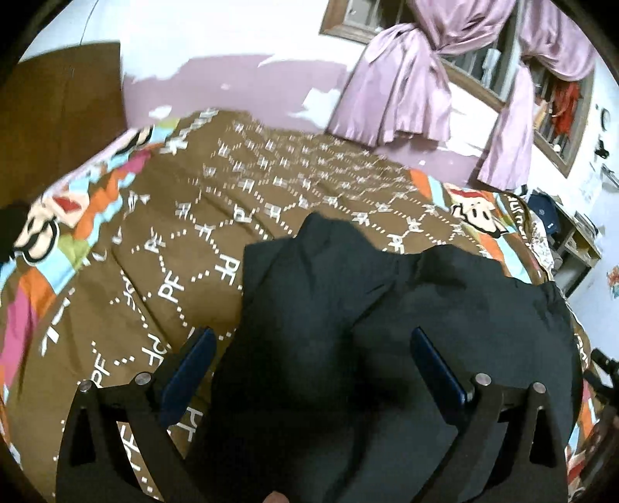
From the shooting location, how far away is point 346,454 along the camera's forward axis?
9.8cm

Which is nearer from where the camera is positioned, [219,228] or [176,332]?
[176,332]

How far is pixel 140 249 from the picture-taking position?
9.38 inches

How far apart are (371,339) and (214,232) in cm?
23.1

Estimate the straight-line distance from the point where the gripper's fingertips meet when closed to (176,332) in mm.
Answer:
142

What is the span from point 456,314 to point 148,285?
29.1 cm

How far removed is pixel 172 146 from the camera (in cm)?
48.7

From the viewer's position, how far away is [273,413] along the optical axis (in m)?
0.117

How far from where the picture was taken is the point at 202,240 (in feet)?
0.889

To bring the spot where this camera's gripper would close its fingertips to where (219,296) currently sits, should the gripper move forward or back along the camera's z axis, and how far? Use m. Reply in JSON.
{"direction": "forward", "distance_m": 0.099}

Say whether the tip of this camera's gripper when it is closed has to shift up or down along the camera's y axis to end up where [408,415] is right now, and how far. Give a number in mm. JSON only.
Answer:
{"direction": "down", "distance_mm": 54}

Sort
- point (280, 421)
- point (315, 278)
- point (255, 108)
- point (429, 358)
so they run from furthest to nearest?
point (255, 108)
point (315, 278)
point (280, 421)
point (429, 358)

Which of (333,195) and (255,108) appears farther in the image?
(255,108)

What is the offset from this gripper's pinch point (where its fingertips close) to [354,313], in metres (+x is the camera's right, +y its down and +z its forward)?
(0.033, 0.004, 0.040)

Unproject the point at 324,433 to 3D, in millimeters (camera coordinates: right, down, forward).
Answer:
(7, 97, 107)

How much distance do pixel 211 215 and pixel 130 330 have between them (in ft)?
0.622

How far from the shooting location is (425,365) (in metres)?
0.089

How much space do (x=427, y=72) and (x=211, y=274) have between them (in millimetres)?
982

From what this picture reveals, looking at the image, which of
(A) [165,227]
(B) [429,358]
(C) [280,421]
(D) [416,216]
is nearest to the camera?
(B) [429,358]

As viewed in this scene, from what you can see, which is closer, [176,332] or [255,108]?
[176,332]

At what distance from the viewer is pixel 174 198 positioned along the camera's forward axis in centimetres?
33.8

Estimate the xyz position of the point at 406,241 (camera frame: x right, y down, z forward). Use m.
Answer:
(0.161, -0.034, 0.375)

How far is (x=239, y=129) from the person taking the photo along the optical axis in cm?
54.3

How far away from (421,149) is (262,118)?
2.269ft

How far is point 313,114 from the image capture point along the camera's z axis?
0.804m

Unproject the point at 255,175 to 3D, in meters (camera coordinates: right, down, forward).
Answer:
(-0.110, -0.171, 0.444)

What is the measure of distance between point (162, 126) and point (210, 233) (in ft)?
1.939
